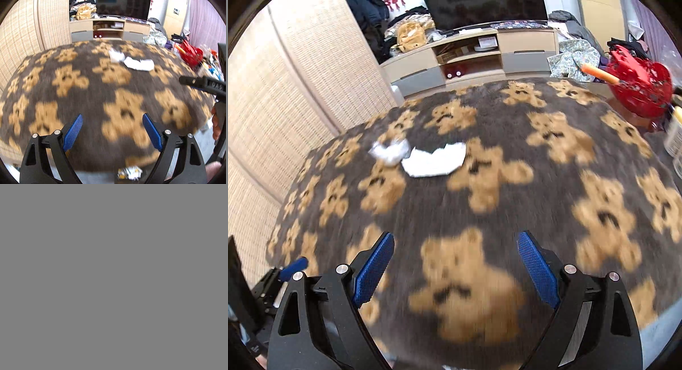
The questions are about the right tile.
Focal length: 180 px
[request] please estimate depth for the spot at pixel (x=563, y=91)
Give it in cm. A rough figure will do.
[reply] Approx. 29 cm.
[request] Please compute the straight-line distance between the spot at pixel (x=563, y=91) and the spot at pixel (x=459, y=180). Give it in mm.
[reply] Approx. 324 mm.
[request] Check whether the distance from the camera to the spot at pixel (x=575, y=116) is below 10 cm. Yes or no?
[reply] No.
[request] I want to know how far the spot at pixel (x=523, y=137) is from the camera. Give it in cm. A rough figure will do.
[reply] Approx. 24 cm.
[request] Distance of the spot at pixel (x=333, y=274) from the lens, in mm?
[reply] Approx. 61 mm.
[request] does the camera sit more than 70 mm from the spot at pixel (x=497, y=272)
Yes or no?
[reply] Yes.
